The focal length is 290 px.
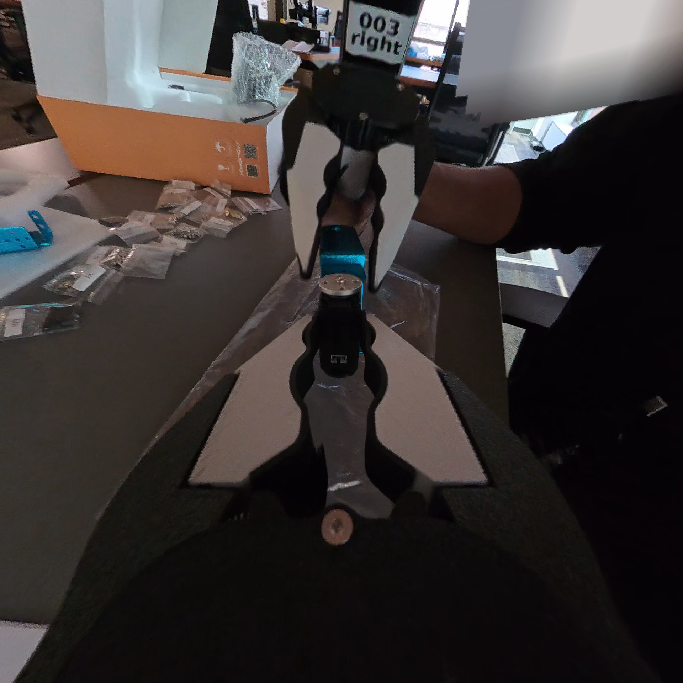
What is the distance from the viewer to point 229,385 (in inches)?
3.49

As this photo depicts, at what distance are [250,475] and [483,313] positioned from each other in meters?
0.311

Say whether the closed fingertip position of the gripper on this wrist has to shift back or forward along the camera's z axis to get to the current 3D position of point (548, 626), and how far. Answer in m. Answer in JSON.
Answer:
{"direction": "back", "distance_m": 0.112}

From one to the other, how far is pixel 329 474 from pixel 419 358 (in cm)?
12.1

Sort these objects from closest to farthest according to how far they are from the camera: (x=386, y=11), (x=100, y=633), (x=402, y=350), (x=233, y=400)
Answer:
1. (x=100, y=633)
2. (x=233, y=400)
3. (x=402, y=350)
4. (x=386, y=11)

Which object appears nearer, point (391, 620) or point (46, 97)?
point (391, 620)

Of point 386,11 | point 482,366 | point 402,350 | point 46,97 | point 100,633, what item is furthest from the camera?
point 46,97

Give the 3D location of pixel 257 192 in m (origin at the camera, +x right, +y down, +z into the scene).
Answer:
(-0.129, -0.228, 0.438)

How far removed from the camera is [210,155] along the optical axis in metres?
0.402

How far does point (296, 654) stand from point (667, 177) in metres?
0.352

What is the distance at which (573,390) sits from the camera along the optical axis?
24.2 cm

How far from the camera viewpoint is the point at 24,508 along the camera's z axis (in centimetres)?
15.5

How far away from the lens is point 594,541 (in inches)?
7.84

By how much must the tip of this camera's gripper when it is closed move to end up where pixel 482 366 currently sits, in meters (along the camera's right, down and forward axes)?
(0.129, 0.037, 0.110)

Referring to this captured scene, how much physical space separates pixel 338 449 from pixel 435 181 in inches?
12.47

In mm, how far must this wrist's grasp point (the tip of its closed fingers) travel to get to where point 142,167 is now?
460

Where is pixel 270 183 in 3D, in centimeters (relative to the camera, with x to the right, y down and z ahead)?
(-10.8, -24.3, 44.0)

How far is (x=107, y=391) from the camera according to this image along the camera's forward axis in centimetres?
20.5

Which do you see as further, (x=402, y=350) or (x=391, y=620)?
(x=402, y=350)

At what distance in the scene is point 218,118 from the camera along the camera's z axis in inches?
18.52

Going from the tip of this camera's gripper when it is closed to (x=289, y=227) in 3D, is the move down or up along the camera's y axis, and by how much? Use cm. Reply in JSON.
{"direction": "up", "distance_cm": 14.0}

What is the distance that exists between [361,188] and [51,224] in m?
0.355

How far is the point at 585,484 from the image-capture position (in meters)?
0.212

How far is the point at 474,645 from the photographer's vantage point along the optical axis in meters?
0.039

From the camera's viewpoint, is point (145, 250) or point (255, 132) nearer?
point (145, 250)

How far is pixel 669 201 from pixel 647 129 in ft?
0.304

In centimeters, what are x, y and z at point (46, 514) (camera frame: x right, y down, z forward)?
(-16.0, 9.4, 15.5)
